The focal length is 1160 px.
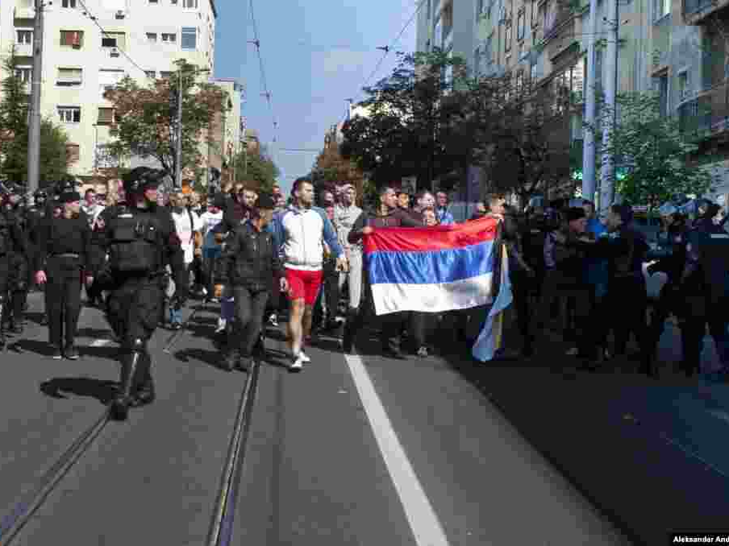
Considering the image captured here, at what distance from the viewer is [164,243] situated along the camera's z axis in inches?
358

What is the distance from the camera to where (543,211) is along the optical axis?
700 inches

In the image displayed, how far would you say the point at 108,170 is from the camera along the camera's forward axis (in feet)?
228

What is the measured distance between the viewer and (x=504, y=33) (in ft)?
179

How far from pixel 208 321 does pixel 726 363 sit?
7.27 m

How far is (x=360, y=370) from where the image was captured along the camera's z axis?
1134 centimetres

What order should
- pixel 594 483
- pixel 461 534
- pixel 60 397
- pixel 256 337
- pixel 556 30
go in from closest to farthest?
pixel 461 534, pixel 594 483, pixel 60 397, pixel 256 337, pixel 556 30

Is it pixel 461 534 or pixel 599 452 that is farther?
pixel 599 452

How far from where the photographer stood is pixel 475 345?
40.8 feet

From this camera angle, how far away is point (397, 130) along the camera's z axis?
3781 cm

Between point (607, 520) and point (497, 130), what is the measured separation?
1123 inches

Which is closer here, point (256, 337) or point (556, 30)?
point (256, 337)

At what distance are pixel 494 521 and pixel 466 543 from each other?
0.43 m

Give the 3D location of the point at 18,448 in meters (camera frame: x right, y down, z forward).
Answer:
(-2.21, 1.12, 7.41)

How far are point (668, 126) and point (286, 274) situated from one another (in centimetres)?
1321

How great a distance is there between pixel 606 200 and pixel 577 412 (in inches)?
679

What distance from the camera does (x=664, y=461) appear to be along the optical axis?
7.56m

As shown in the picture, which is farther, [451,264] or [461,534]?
[451,264]

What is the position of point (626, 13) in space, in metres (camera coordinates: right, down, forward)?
(8.33, -8.28, 36.98)

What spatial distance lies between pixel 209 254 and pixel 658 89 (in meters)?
20.0

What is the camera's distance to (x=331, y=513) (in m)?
5.95

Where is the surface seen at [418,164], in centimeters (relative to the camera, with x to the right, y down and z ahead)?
(179, -357, 3819)

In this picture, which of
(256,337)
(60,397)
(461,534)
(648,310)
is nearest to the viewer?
(461,534)
